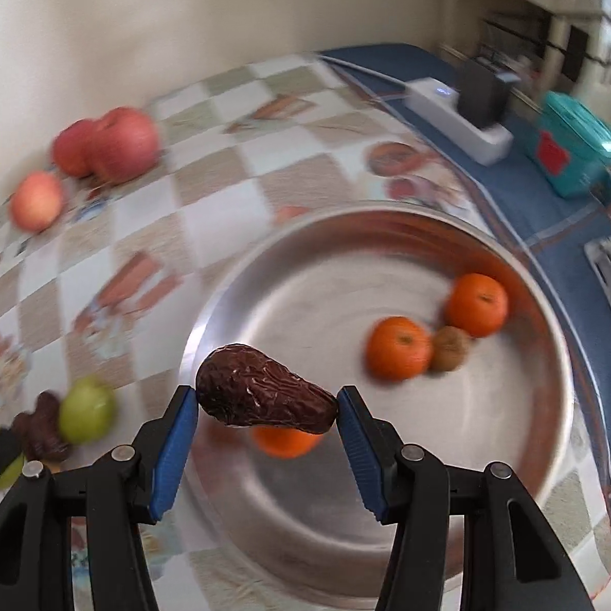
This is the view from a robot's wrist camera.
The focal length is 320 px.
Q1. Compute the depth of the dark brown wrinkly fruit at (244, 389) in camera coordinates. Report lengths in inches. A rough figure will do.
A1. 4 inches

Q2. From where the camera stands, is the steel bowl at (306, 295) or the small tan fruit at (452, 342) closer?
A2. the small tan fruit

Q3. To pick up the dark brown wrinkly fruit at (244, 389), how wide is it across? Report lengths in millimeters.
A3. 27 millimeters

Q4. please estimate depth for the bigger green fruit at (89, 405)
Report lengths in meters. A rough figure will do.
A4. 0.17 meters

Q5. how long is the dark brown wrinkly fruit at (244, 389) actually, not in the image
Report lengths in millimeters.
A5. 53 millimeters

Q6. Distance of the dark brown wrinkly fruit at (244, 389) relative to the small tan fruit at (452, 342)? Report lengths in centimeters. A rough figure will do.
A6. 12 centimeters

